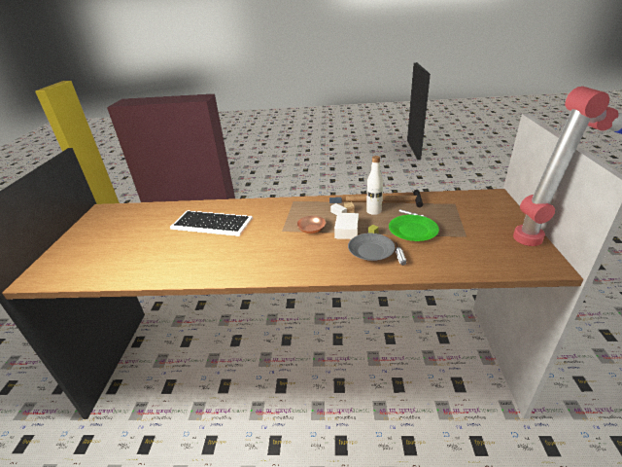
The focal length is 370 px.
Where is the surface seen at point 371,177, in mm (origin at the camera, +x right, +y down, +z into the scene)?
(231, -213, 1416)

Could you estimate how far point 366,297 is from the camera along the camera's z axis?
2.144m

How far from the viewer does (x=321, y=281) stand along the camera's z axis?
3.857 feet

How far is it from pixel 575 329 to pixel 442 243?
112.3 centimetres

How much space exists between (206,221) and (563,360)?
1724 mm

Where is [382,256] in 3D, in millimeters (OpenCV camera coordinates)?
(241, 77, 1252)

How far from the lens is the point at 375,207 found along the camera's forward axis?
147.4 centimetres

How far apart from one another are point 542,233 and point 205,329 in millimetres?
1636

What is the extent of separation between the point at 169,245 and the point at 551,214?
1327 mm

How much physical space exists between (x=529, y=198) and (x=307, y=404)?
1194 mm

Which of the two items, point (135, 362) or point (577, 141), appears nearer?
point (577, 141)

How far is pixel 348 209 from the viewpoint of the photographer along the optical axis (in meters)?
1.496

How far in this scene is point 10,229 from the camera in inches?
49.81

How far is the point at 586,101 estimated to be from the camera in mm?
1008

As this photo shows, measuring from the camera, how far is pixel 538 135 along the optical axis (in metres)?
1.327

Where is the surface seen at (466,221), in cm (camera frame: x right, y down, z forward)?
(59.2, -4.6, 141.1)

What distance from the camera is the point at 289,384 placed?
1.703 metres

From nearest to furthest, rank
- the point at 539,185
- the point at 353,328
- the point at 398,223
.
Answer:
the point at 539,185 < the point at 398,223 < the point at 353,328

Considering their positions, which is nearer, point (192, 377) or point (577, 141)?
point (577, 141)

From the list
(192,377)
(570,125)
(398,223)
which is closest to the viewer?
(570,125)

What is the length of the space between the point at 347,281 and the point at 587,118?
82.3cm

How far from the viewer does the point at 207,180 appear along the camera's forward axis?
2.837m

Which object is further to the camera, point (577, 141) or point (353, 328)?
point (353, 328)
